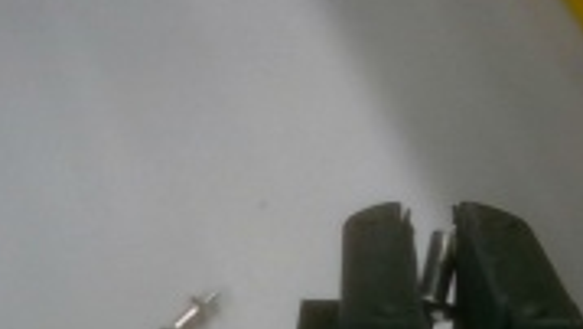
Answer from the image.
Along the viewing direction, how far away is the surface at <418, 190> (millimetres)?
239 mm

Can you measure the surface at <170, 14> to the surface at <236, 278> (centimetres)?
10.8 cm

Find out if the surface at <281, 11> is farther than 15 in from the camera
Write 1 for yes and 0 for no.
0

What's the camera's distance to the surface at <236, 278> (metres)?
0.230 m

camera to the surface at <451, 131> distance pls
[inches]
9.8 in

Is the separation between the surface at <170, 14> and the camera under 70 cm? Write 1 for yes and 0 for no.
1

